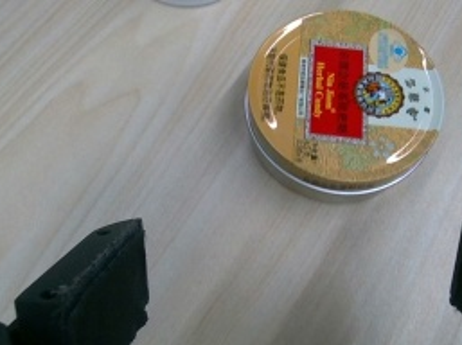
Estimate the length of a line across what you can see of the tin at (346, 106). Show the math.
True size: about 6.9 cm
Edge pixels: (245, 106), (443, 106)
Size in the image = 443 - 245 = 198 px
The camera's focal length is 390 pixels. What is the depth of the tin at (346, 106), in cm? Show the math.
Depth = focal length * true size / size in the image = 390 * 6.9 / 198 = 13.6 cm
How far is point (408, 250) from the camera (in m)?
0.147
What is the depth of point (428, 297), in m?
0.142
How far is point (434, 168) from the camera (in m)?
0.157
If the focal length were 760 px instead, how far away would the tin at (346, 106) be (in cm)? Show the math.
Depth = focal length * true size / size in the image = 760 * 6.9 / 198 = 26.5 cm
